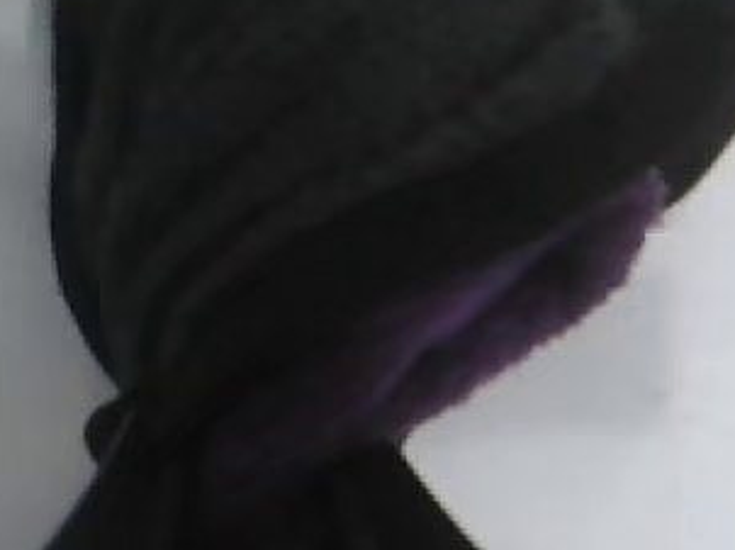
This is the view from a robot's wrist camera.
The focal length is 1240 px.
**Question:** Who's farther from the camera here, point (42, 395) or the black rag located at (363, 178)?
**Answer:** point (42, 395)

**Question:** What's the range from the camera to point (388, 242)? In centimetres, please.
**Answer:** about 10.2 cm

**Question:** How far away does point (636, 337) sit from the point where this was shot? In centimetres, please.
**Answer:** about 15.9 cm

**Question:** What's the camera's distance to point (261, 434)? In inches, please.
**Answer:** about 4.0 in

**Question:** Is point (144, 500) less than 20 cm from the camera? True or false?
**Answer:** true

